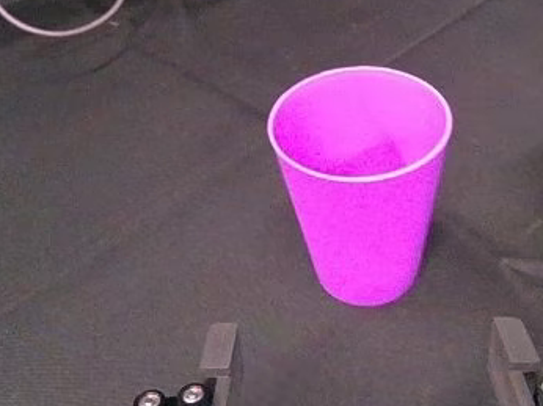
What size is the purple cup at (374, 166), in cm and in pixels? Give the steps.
True size: about 9.1 cm
Edge pixels: (341, 69), (413, 281)
Size in the image = sqrt((413 - 341)^2 + (281 - 69)^2) = 224 px
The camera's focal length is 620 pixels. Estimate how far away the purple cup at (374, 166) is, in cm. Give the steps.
Depth = focal length * true size / size in the image = 620 * 9.1 / 224 = 25.2 cm
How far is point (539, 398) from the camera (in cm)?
14.9
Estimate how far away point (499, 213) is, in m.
0.288
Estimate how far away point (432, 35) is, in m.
0.412
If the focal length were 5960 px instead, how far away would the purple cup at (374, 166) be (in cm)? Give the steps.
Depth = focal length * true size / size in the image = 5960 * 9.1 / 224 = 242.1 cm
